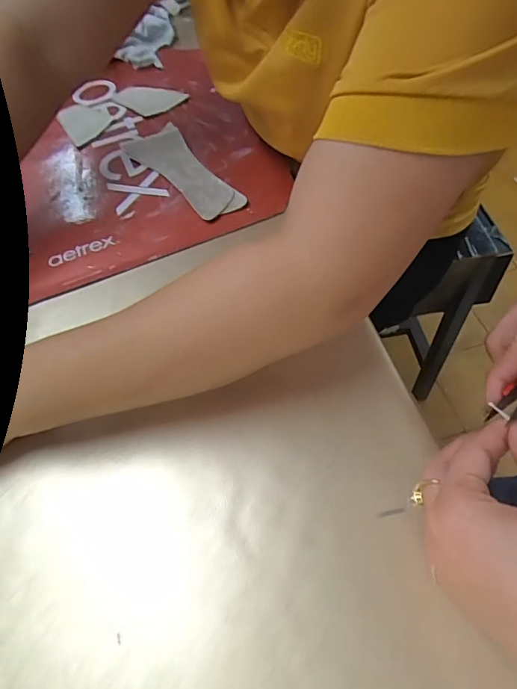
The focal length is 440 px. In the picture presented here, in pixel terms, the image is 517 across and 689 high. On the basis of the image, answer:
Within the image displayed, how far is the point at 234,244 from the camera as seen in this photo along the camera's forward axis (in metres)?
0.395

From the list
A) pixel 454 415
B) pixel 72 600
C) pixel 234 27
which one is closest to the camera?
pixel 72 600

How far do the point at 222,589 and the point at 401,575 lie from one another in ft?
0.326

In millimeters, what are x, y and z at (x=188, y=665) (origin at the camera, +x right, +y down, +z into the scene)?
(-36, 166, 229)

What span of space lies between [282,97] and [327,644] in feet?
1.183

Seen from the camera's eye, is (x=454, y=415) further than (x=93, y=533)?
Yes

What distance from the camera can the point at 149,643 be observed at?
237 millimetres

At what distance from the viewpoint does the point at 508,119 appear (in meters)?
0.229

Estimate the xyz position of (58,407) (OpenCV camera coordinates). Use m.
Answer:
(-0.121, 0.038, 0.267)

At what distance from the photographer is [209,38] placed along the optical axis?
1.264 feet

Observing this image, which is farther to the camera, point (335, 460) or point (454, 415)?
point (454, 415)

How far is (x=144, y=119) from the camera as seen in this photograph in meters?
0.507

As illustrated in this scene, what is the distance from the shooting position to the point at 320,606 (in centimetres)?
23.9

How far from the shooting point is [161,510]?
27.2 centimetres

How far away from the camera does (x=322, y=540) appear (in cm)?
25.6

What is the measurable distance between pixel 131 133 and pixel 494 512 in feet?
1.634

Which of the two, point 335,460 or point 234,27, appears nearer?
point 335,460

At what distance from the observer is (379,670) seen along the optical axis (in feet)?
0.732

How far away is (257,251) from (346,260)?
0.157ft

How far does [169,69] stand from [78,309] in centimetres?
38.9

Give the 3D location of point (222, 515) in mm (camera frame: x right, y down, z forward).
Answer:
(-22, 103, 267)

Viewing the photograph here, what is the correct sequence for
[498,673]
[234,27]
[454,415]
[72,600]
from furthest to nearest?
[454,415]
[234,27]
[72,600]
[498,673]

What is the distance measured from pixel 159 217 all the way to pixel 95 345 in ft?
0.650
